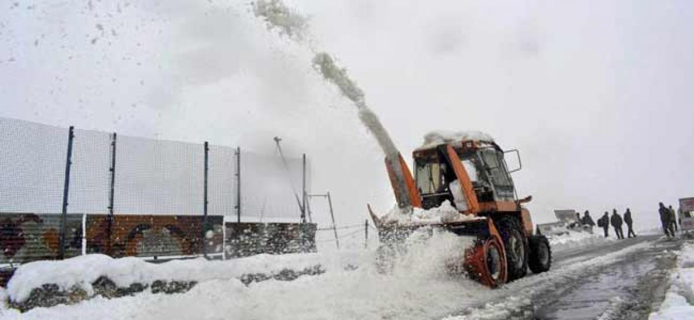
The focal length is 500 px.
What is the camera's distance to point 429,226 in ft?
30.7

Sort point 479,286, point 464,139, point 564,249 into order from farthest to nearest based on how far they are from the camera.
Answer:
1. point 564,249
2. point 464,139
3. point 479,286

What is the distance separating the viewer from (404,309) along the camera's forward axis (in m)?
6.90

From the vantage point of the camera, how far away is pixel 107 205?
9.66 m

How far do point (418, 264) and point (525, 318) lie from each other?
294 centimetres

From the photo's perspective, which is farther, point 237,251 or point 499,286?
point 237,251

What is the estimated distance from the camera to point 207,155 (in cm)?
1135

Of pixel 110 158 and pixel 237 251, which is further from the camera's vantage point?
pixel 237 251

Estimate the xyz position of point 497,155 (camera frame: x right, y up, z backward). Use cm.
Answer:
(346, 9, -1159)

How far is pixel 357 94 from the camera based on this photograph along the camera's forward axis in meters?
9.63

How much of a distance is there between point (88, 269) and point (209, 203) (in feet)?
11.9

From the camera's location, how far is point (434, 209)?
9.68m

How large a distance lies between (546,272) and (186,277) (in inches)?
324

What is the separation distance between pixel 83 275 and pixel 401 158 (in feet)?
19.5

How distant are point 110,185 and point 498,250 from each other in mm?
7498

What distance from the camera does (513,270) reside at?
10523 millimetres

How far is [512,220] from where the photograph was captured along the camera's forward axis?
36.6ft

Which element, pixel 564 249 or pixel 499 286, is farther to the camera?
pixel 564 249

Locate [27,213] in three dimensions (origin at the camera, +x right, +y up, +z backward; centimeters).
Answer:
(-533, -90, -842)

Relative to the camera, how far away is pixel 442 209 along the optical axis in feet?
31.2

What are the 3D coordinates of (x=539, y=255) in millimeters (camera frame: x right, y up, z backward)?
(4565, -2265, -11977)

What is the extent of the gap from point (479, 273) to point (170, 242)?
6283mm

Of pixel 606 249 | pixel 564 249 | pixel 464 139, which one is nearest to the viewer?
pixel 464 139
